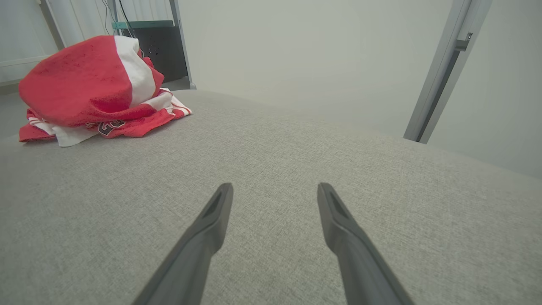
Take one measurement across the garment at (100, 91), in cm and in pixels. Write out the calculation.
Physical span ≈ 13.6 cm
Edge pixels: (93, 37), (107, 138)
Span in pixels = sqrt((107 - 93)^2 + (138 - 37)^2) = 102 px
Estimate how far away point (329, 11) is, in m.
0.543
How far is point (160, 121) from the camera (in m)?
0.292
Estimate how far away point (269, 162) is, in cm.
22.3
